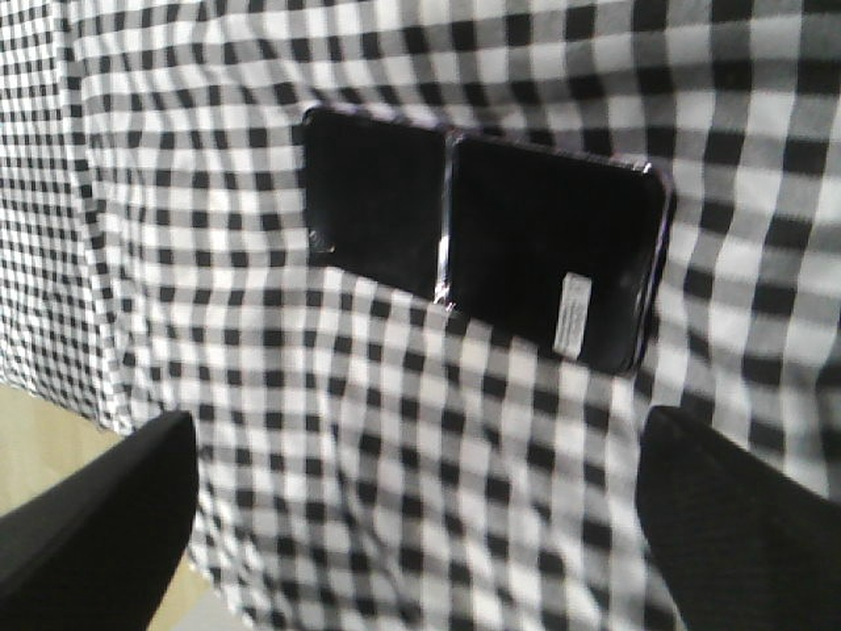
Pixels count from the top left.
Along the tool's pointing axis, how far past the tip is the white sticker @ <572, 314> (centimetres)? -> 11.1
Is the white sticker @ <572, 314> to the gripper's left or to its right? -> right
